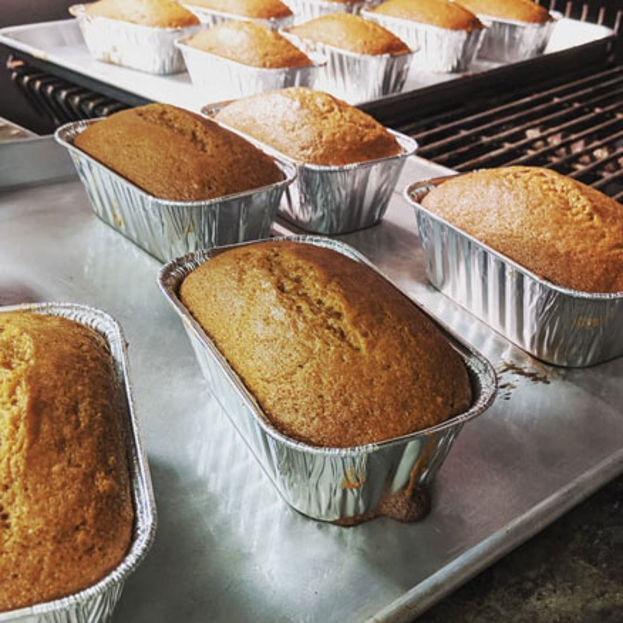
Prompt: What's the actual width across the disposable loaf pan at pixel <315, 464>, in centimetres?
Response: About 9.2 cm, judging by the image.

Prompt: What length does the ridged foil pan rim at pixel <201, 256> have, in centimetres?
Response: That's around 15.2 cm.

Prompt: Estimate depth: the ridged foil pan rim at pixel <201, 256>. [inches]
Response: 21.1 in.

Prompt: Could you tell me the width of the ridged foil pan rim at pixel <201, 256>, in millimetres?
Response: Somewhere near 88 mm.

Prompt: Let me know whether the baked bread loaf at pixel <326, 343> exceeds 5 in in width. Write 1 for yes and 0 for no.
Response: 0

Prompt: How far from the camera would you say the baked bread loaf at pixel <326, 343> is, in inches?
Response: Depth: 18.3 in.

